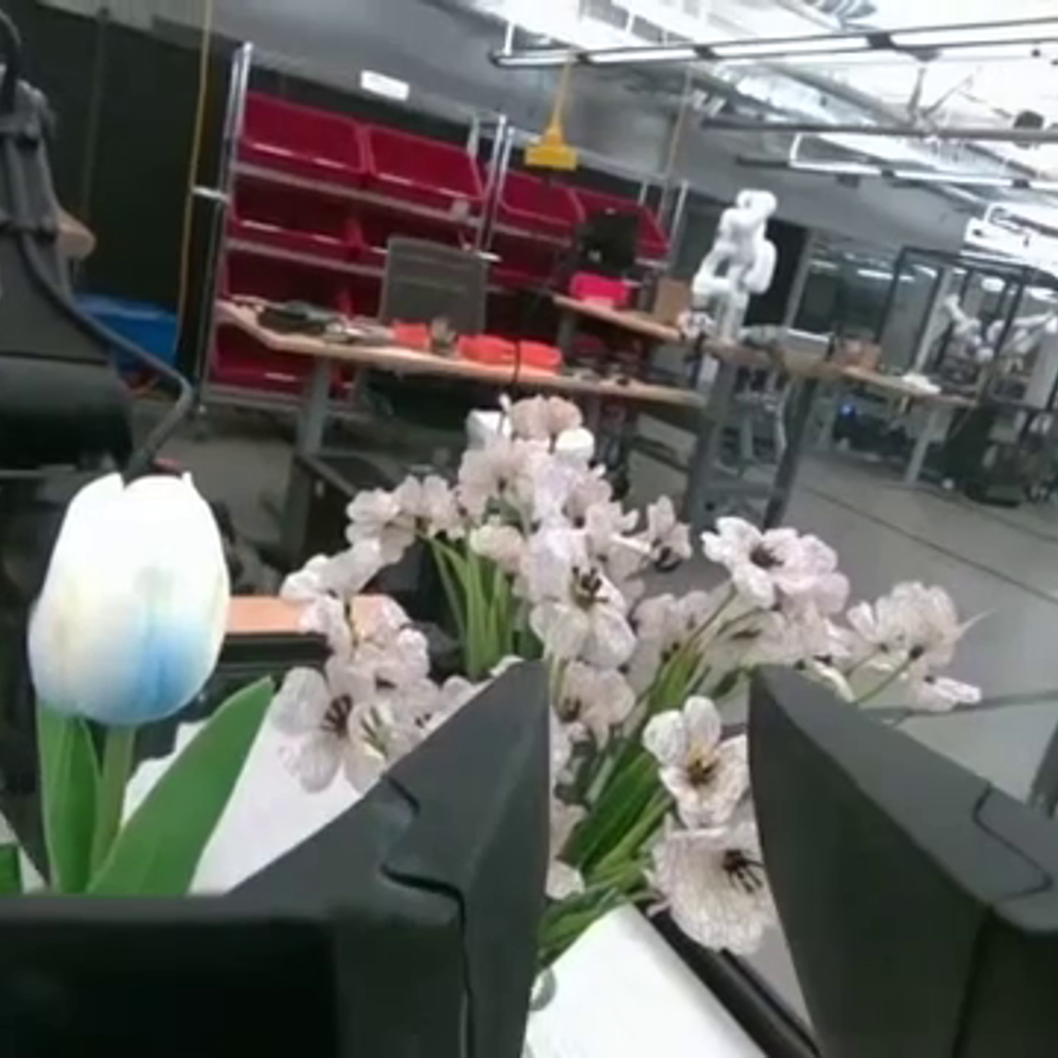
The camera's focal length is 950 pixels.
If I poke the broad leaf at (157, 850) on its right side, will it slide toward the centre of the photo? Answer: no
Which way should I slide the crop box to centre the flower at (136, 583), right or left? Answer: left
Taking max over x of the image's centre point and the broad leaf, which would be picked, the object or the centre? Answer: the centre
